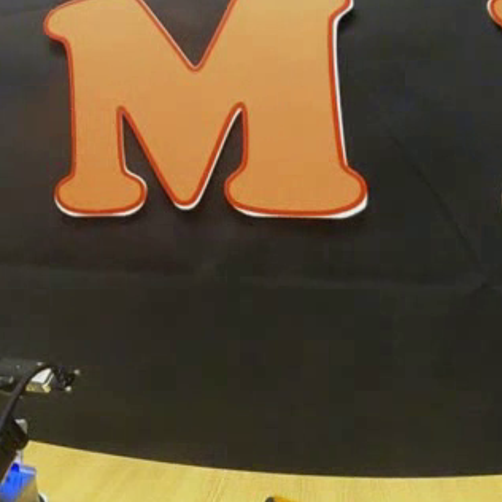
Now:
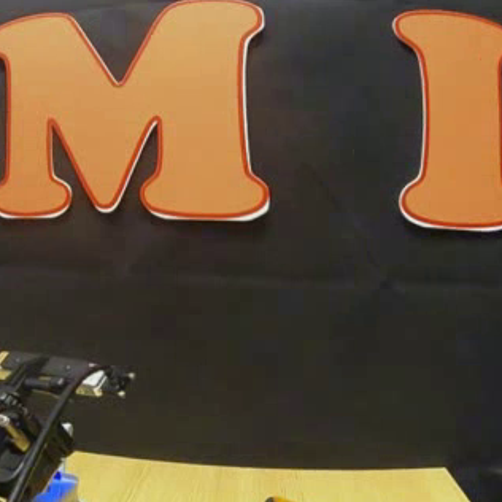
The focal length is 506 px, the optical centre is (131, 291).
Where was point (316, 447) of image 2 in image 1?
[406, 458]
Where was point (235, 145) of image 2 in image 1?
[329, 135]
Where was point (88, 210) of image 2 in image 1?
[165, 207]
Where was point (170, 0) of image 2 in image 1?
out of view
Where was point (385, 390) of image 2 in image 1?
[479, 398]
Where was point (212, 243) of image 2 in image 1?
[302, 242]
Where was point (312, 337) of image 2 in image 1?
[409, 344]
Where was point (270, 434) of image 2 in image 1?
[360, 445]
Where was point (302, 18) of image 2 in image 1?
out of view
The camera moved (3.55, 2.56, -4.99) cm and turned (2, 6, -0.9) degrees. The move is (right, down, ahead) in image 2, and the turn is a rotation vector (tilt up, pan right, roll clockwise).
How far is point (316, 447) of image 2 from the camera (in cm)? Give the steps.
In image 1: (406, 458)
Lens distortion: too large to triangulate
Depth by eye ≈ 58.6 cm
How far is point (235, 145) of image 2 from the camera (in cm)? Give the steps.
In image 1: (329, 135)
Lens distortion: too large to triangulate
Depth by eye ≈ 53.1 cm
